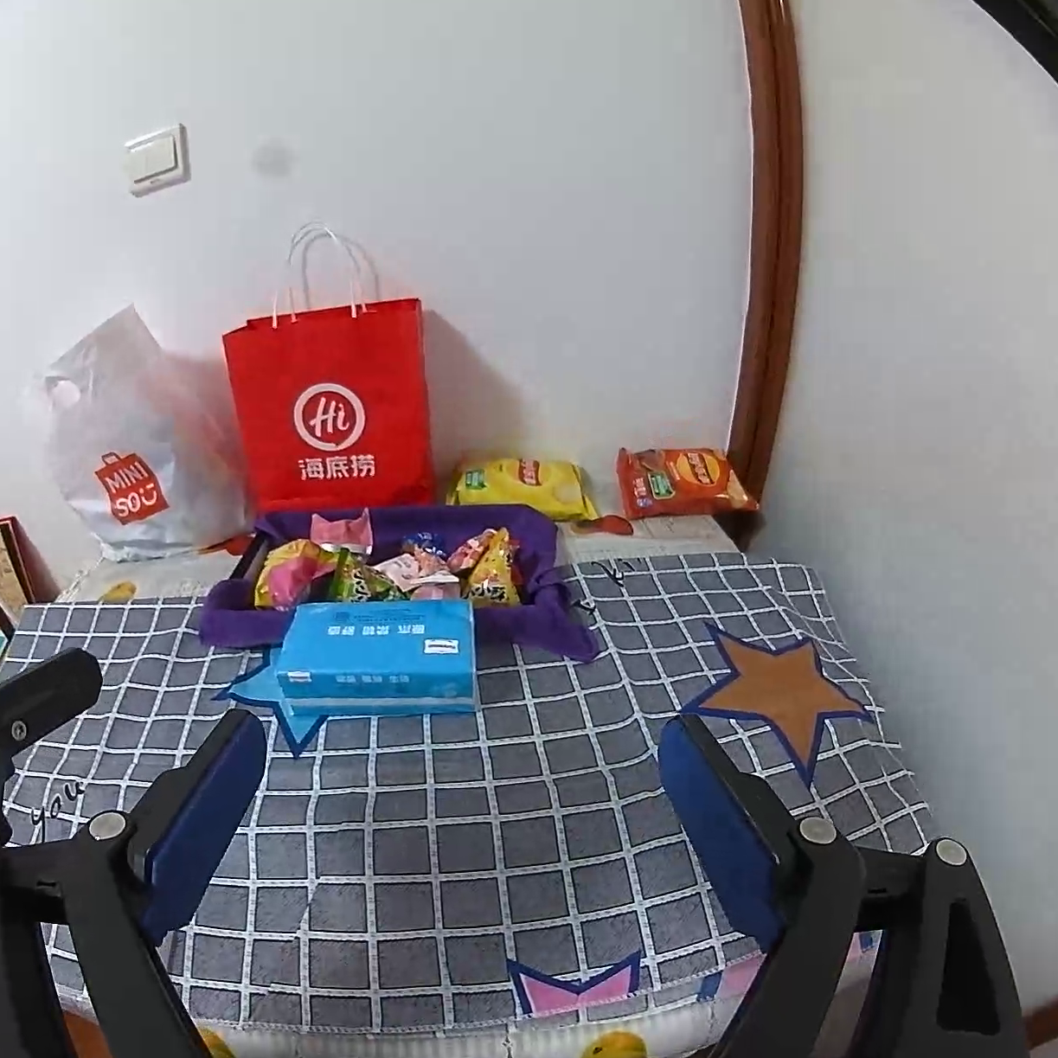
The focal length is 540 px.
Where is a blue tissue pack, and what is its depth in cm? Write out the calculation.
Pixel: (379, 657)
Opposite edges: (274, 661), (474, 656)
Span in pixels = √((474 - 274)² + (661 - 656)²) = 200 px
Real span ≈ 15.7 cm
Distance from the camera = focal length × real span / span in pixels = 540 × 15.7 / 200 = 42.4 cm
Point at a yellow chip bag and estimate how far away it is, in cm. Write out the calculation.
Pixel: (527, 485)
Opposite edges: (455, 473), (592, 497)
Span in pixels = √((592 - 455)² + (497 - 473)²) = 139 px
Real span ≈ 17.9 cm
Distance from the camera = focal length × real span / span in pixels = 540 × 17.9 / 139 = 69.5 cm
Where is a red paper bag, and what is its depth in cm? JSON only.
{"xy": [330, 406], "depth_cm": 58.1}
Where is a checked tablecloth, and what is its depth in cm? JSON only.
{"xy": [496, 812], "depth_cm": 33.4}
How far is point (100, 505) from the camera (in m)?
0.582
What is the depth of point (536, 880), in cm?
29.9
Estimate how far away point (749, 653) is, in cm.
45.3
